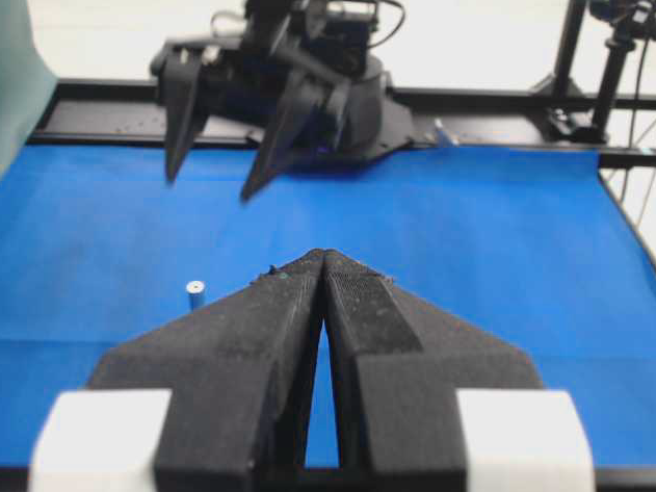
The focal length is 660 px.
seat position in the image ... Not found
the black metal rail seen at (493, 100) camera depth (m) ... 0.883
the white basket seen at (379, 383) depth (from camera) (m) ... Not in view
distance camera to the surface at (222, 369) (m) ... 0.060
